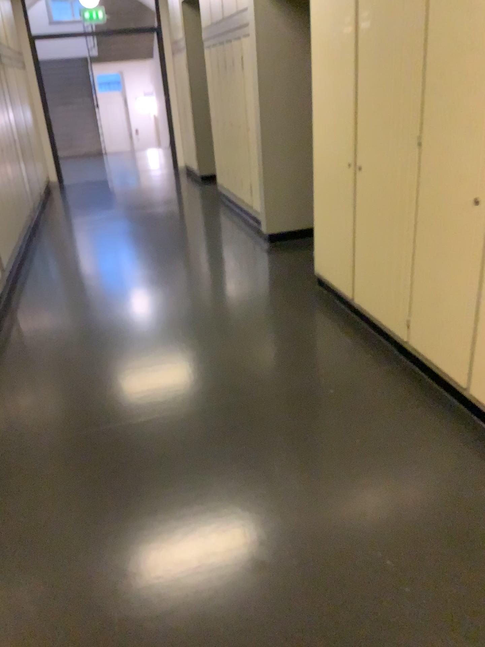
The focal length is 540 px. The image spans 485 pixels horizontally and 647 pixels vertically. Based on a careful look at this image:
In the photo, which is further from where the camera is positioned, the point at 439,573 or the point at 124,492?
the point at 124,492

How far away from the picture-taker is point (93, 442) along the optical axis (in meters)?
2.43

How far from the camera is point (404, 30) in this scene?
2.35 meters

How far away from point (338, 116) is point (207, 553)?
2428 millimetres

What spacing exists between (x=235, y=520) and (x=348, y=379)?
3.54 ft

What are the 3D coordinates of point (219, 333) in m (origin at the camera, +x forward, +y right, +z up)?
(3.38, -0.13, -0.11)

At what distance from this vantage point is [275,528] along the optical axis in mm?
1896

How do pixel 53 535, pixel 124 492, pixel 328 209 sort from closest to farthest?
pixel 53 535
pixel 124 492
pixel 328 209

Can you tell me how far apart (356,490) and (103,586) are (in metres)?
0.94

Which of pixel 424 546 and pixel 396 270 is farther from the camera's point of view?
pixel 396 270

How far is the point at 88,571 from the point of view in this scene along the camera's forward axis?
1.78 meters

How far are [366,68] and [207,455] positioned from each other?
6.68ft

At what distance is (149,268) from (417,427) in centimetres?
289

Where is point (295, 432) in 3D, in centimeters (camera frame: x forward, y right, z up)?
(239, 24, -51)

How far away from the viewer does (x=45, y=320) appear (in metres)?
3.76

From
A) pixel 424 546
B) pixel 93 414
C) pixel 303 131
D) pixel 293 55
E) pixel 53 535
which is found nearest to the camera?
pixel 424 546

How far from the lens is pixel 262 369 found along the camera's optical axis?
9.61 ft

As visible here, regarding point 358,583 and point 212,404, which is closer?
point 358,583

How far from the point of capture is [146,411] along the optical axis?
8.60 feet

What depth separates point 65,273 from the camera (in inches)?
183

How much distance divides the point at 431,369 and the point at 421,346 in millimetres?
125

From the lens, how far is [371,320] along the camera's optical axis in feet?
10.5

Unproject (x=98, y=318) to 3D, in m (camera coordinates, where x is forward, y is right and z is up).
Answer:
(3.72, -0.98, -0.01)
